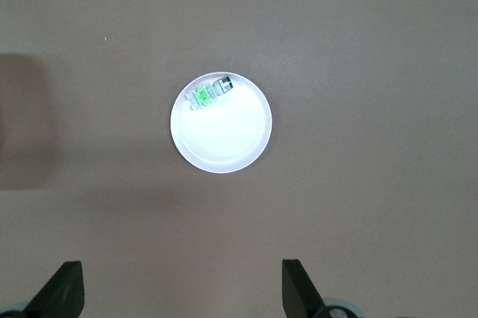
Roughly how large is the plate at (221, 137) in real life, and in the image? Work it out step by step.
True size ≈ 18.5 cm
Edge pixels: (170, 122), (271, 122)
Size in pixels = 271 - 170 = 101 px
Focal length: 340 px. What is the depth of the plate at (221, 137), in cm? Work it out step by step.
Distance from the camera = focal length * true size / size in pixels = 340 * 18.5 / 101 = 62.3 cm
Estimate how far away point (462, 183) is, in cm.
64.0
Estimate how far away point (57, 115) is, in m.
0.636
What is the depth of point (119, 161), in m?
0.646
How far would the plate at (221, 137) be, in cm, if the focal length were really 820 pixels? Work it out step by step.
Distance from the camera = focal length * true size / size in pixels = 820 * 18.5 / 101 = 150.2 cm
